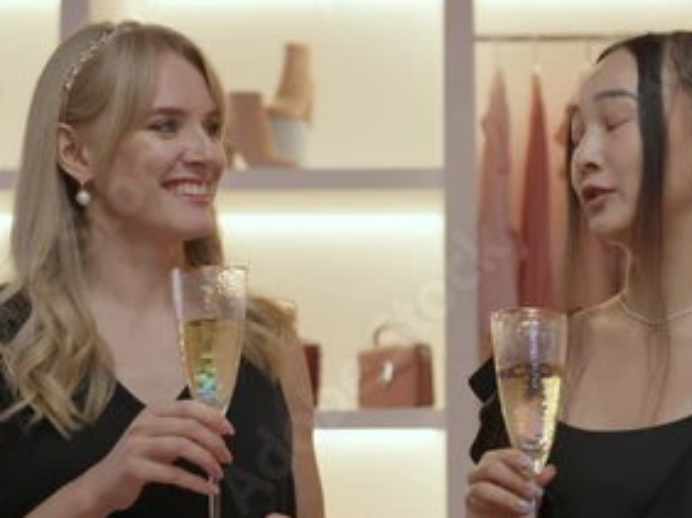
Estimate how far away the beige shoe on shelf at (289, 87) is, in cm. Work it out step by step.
Edge pixels: (300, 42), (287, 118)
Actual size ≈ 18.9 cm
Apparent size = sqrt((300 - 287)^2 + (118 - 42)^2) = 77 px
Focal length ≈ 1540 px
Depth = focal length * actual size / apparent size = 1540 * 18.9 / 77 = 378.0 cm
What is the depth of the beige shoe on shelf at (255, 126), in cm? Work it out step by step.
Edge pixels: (231, 92), (268, 167)
Actual size ≈ 19.7 cm
Apparent size = sqrt((268 - 231)^2 + (167 - 92)^2) = 84 px
Depth = focal length * actual size / apparent size = 1540 * 19.7 / 84 = 361.2 cm
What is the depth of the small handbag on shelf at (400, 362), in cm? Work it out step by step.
Edge pixels: (391, 323), (391, 408)
Actual size ≈ 19.9 cm
Apparent size = 408 - 323 = 85 px
Depth = focal length * actual size / apparent size = 1540 * 19.9 / 85 = 360.5 cm
